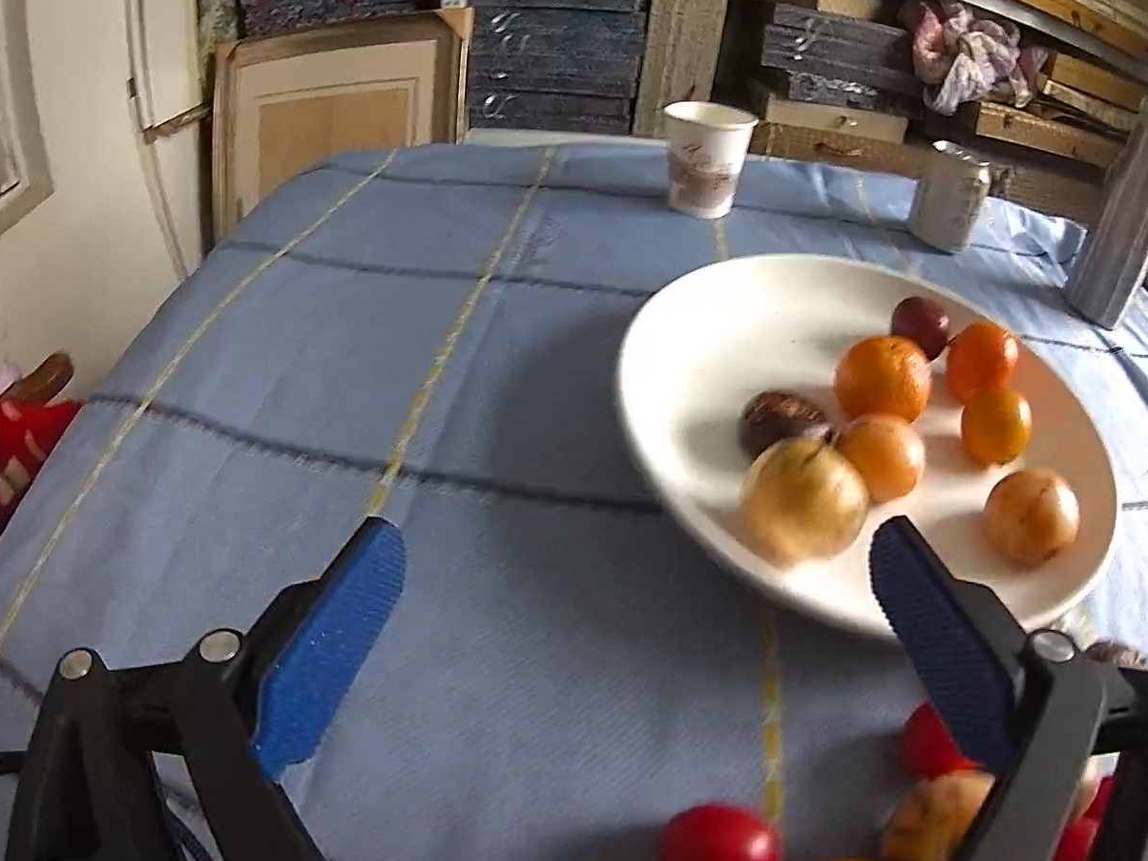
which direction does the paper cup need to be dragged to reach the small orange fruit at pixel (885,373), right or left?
right
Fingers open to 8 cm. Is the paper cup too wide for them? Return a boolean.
false
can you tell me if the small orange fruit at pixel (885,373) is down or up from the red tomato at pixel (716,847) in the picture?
up
